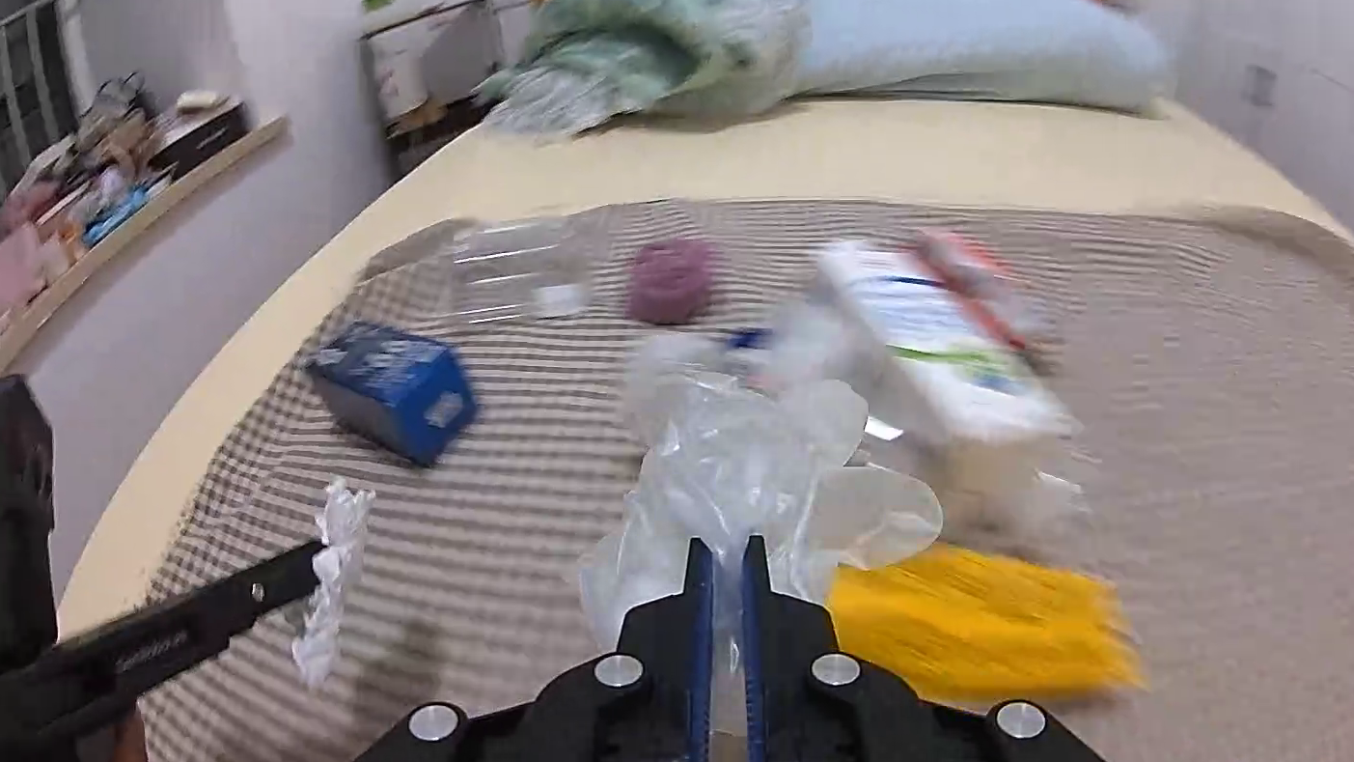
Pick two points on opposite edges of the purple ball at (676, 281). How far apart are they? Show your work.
Physical size ≈ 6.6 cm
Edge pixels: (628, 278), (715, 284)
Apparent size = √((715 - 628)² + (284 - 278)²) = 87 px
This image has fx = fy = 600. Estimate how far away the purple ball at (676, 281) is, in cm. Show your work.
Distance from the camera = focal length × physical size / apparent size = 600 × 6.6 / 87 = 45.5 cm
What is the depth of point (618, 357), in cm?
42.0
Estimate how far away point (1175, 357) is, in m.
0.38
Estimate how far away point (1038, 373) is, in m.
0.38
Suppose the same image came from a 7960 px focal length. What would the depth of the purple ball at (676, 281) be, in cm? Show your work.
Distance from the camera = focal length × physical size / apparent size = 7960 × 6.6 / 87 = 603.9 cm
